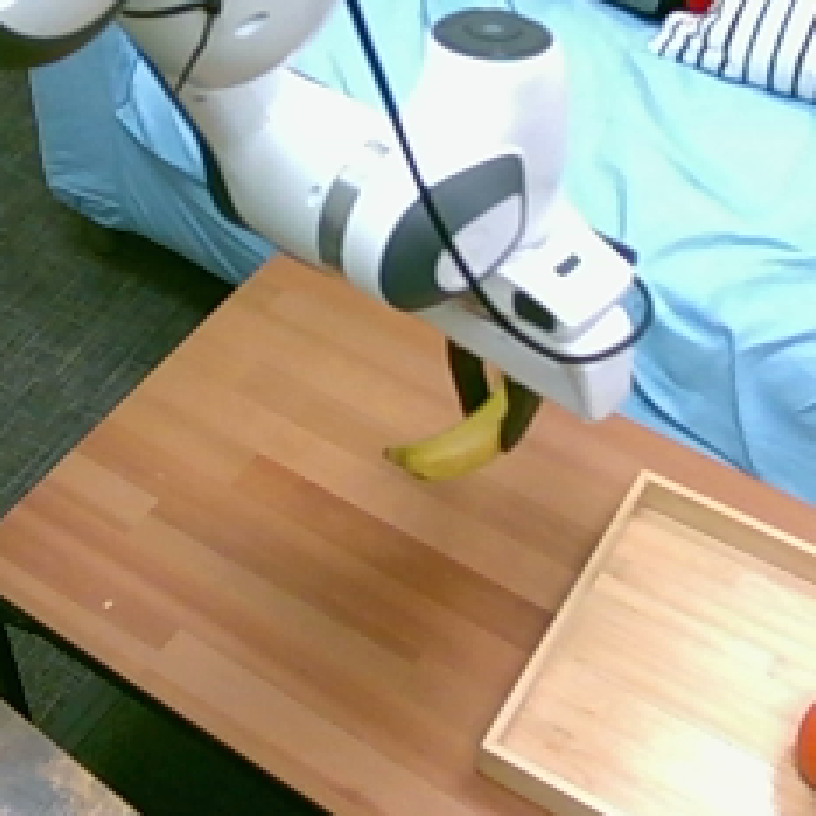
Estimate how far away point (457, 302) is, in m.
0.79
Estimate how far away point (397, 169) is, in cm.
76.7
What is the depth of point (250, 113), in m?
0.77
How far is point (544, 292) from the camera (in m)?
0.85
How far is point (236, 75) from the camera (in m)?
0.59
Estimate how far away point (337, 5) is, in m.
0.58
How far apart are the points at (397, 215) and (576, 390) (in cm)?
21.5
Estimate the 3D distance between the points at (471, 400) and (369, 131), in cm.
29.7
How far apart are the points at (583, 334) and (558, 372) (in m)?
0.05
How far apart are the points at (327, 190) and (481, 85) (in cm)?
10.1
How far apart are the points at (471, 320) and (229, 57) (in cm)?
41.5
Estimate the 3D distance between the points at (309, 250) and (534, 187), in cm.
13.0
